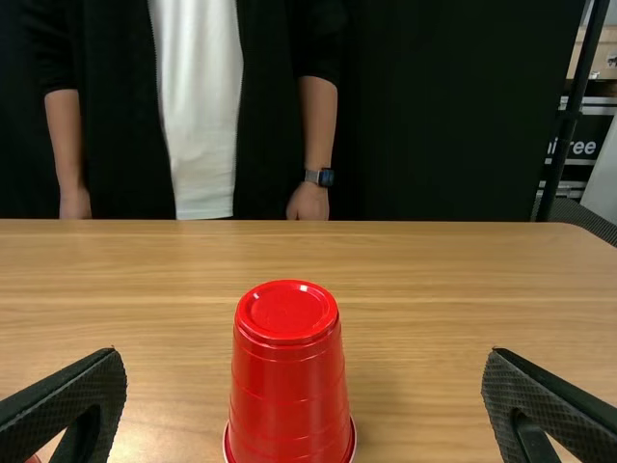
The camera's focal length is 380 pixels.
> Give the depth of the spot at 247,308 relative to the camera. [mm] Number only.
226
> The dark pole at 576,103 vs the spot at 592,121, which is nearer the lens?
dark pole at 576,103
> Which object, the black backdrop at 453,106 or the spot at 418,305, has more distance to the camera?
black backdrop at 453,106
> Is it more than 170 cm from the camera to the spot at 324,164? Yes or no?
No.
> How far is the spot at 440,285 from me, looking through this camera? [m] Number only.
0.457
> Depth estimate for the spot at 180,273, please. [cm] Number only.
48.3
